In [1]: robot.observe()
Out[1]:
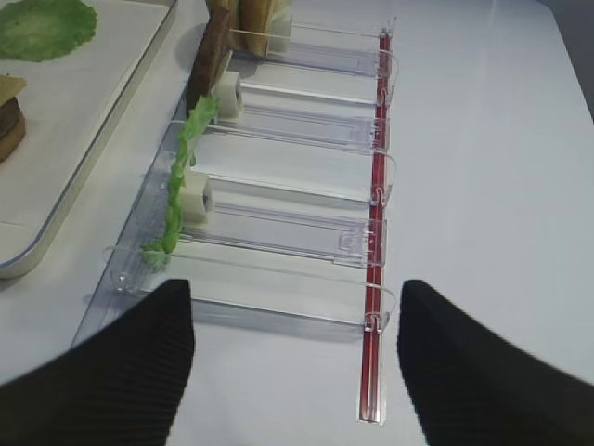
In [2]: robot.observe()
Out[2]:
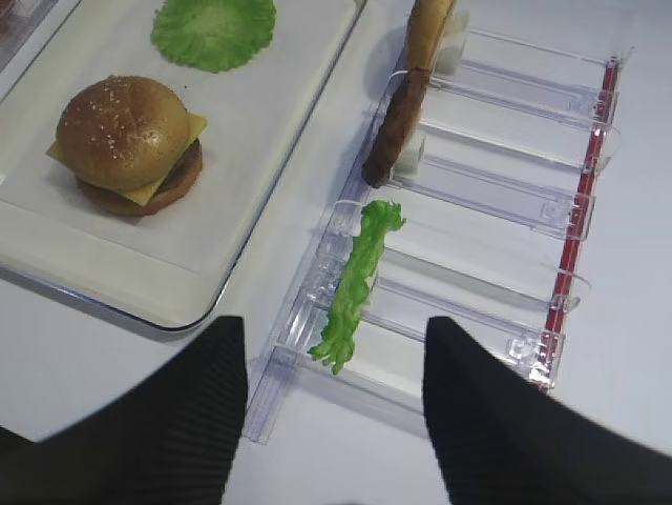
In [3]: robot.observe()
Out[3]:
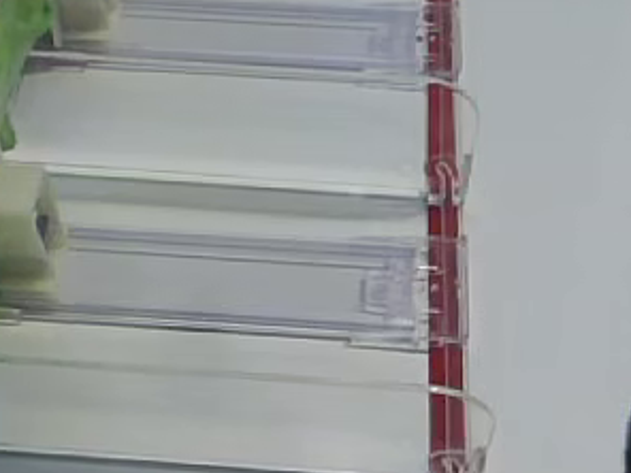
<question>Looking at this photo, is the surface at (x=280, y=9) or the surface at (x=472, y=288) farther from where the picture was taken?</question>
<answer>surface at (x=280, y=9)</answer>
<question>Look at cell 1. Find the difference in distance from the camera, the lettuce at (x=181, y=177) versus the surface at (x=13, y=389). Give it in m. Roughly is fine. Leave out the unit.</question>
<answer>0.17</answer>
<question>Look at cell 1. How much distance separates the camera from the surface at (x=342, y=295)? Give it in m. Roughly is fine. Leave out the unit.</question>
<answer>0.31</answer>
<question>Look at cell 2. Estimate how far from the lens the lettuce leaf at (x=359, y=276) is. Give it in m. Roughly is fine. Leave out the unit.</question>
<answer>0.28</answer>
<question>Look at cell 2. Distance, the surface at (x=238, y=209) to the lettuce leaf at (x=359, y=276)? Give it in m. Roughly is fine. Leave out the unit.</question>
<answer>0.16</answer>
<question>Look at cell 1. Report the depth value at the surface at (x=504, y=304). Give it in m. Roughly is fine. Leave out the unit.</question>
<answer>0.31</answer>
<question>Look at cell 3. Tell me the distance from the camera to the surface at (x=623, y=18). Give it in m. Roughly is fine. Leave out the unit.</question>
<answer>0.41</answer>
